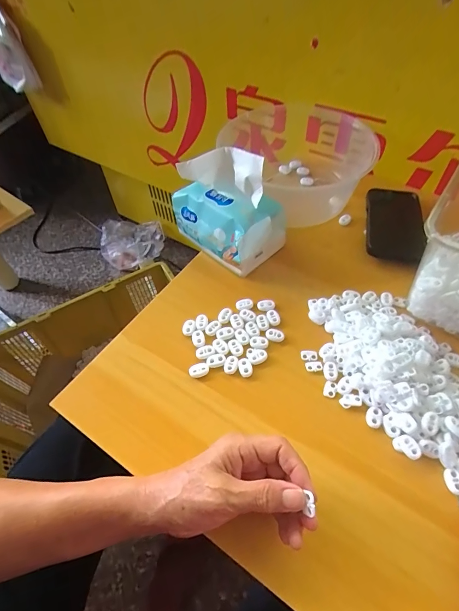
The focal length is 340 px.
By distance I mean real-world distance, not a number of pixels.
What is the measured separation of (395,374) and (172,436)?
24.0cm

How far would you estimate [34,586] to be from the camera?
1.590ft

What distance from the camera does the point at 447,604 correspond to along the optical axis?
0.265 meters

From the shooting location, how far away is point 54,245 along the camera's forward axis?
1.342 metres

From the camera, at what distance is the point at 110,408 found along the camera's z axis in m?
0.385

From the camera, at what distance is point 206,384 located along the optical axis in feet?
1.279

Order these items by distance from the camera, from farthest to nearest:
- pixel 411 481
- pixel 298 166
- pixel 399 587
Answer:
pixel 298 166 → pixel 411 481 → pixel 399 587

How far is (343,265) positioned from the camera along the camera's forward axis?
0.499m

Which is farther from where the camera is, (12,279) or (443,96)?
(12,279)

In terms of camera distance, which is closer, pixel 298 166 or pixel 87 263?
pixel 298 166

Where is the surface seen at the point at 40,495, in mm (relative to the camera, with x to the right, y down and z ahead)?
(-161, 162, 293)

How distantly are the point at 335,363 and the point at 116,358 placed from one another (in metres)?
0.260

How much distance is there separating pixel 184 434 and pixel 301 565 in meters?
0.155

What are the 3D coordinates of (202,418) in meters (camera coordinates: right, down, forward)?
(-0.029, 0.121, 0.369)

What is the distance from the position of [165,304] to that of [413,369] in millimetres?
309

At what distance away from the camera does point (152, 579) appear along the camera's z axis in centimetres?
70.7

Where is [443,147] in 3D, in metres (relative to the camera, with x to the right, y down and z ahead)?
(0.322, -0.238, 0.518)

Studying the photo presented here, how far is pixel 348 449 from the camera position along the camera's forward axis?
34.6cm

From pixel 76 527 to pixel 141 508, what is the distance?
5.7 cm

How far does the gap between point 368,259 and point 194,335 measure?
27.7cm

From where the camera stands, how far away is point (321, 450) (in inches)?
13.60

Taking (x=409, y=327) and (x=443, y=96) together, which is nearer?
(x=409, y=327)

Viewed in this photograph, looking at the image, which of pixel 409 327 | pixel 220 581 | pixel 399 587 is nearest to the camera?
pixel 399 587
